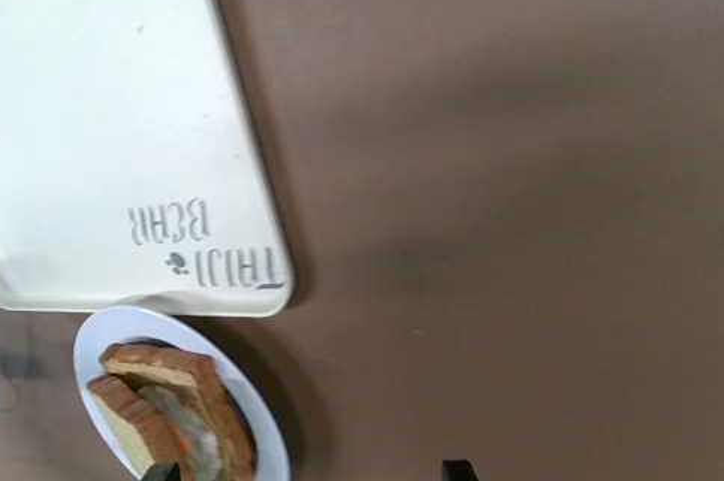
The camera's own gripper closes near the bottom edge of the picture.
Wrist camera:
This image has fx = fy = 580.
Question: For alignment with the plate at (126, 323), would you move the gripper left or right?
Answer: In this image, the plate at (126, 323) sits on the gripper's left.

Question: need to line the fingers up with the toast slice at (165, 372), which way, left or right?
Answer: In the photo, the toast slice at (165, 372) is found to the left of the gripper.

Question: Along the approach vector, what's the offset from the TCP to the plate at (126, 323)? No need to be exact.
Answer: Moving straight along its axis, the tool tip reaches the level of the plate at (126, 323) after 28 centimetres.

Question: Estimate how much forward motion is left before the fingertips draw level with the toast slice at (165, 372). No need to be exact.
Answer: The along-axis distance from the fingertips to the toast slice at (165, 372) works out to 26 centimetres.

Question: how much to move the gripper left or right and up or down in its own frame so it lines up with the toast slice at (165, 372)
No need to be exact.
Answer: The alignment correction needed for the toast slice at (165, 372) in the gripper frame is 12 centimetres to the left and 5 centimetres down.

